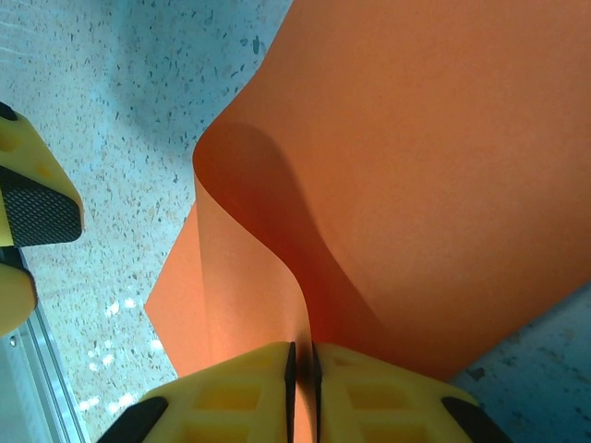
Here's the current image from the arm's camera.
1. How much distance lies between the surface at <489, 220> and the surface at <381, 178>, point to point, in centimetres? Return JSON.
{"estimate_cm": 2.5}
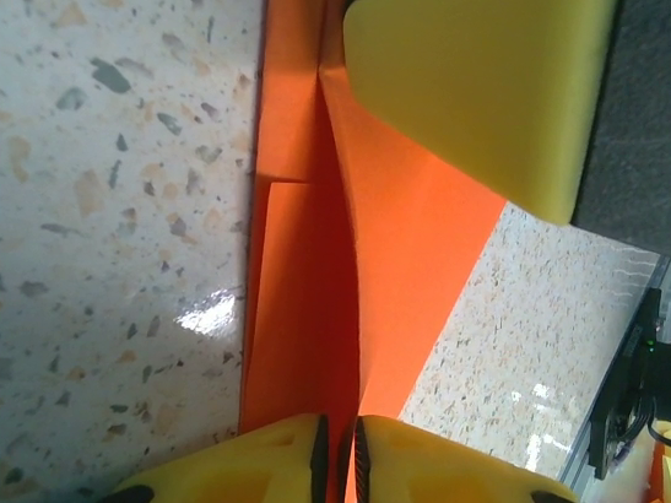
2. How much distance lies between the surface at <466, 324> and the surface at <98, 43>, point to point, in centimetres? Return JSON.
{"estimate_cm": 12.7}
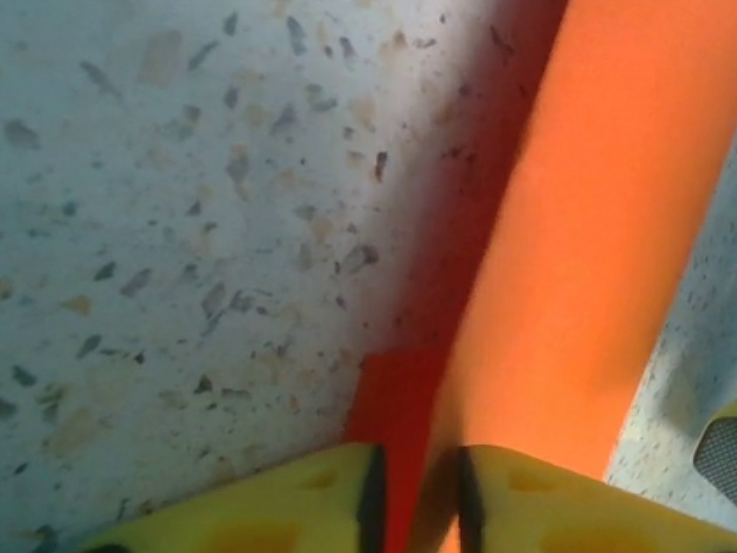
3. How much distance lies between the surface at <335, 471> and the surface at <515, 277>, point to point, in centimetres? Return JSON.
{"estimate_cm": 4.4}
